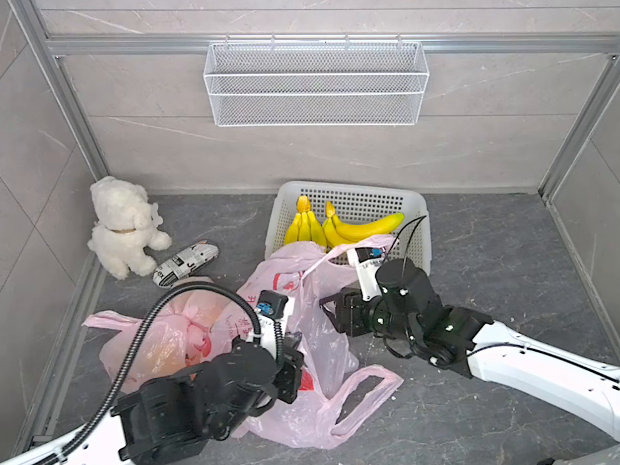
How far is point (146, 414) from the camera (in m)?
0.48
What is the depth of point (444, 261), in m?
1.09
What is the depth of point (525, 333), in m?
0.97
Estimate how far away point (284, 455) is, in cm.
82.3
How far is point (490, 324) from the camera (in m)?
0.59
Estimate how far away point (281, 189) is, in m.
1.10
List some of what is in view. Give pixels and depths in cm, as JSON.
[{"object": "white teddy bear", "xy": [126, 237], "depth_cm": 99.4}]
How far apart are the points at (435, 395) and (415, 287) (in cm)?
38.8
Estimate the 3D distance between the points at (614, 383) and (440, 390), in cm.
45.9
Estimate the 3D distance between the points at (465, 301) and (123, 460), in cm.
78.4
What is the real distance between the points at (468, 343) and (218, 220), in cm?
75.8
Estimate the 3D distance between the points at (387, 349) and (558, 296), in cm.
54.1
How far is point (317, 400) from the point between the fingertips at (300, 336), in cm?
11.7
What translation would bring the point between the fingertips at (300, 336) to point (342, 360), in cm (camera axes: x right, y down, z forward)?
7.2, 6.2, 8.9
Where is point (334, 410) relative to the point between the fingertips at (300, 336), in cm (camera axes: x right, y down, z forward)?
5.3, 12.1, 2.0
